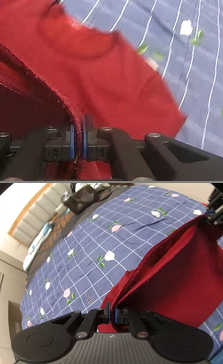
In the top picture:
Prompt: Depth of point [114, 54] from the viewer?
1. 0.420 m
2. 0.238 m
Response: 1

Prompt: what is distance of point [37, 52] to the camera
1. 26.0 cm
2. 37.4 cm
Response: 2

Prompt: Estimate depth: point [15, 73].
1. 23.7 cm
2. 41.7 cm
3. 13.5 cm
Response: 3

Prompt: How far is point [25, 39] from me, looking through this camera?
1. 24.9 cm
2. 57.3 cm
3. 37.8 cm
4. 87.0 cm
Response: 3

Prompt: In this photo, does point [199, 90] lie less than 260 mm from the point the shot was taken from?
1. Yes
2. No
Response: 2

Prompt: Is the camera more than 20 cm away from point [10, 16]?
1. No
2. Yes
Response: 2

